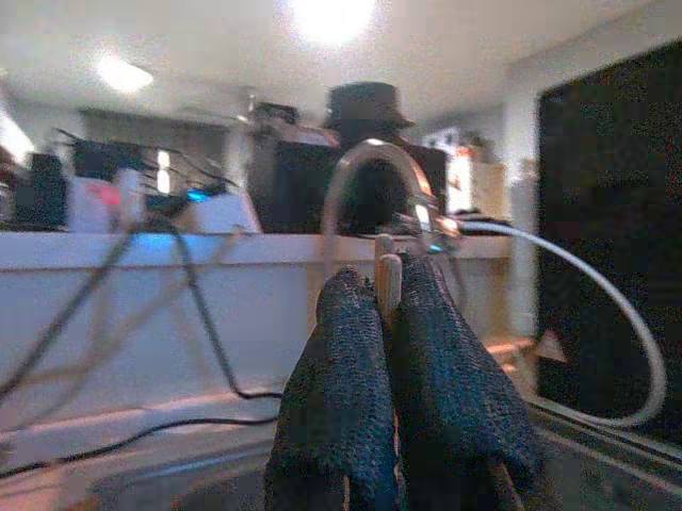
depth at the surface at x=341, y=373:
64 millimetres
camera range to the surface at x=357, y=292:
83 millimetres
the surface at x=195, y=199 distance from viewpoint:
462 millimetres
